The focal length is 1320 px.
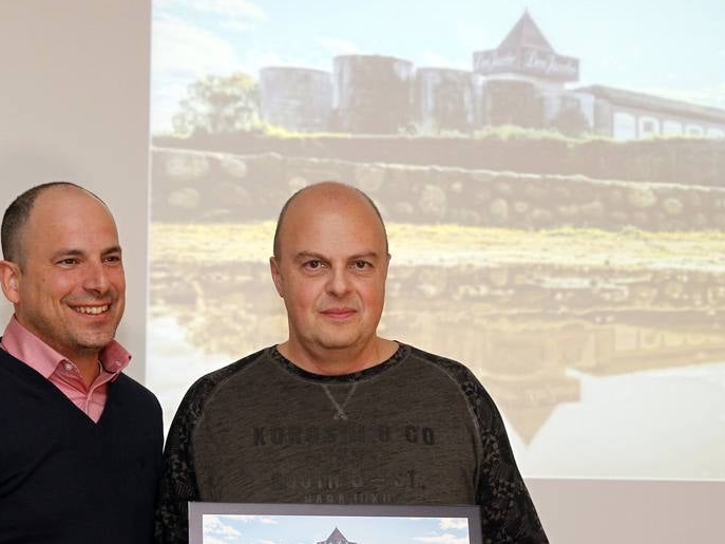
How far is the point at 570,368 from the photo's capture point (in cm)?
391

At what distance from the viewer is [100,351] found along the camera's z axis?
2276mm

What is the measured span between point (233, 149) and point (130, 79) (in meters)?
0.36

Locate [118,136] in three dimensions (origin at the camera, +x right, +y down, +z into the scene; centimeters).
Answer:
(-70, -39, 380)

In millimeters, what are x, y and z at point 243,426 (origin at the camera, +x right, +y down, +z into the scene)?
(-194, 251, 2131)

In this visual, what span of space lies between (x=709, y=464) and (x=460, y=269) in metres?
0.95

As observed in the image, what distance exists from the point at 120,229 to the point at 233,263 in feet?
1.10

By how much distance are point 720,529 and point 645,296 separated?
731 millimetres

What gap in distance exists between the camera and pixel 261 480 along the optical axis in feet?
6.89

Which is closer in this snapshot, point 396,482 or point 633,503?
point 396,482

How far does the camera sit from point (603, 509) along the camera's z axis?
3864mm

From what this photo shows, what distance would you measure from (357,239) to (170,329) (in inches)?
66.4

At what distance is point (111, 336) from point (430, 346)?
5.79 feet

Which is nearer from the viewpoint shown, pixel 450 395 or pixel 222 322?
pixel 450 395

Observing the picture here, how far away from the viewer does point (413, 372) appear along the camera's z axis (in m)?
2.19

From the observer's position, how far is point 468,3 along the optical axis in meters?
4.02

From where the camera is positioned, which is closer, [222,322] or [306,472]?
[306,472]

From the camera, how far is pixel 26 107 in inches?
148

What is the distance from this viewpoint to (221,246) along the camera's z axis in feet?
12.5

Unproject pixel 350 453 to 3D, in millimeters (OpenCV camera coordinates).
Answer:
(-19, 292, 2106)

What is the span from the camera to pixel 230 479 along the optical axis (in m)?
2.12
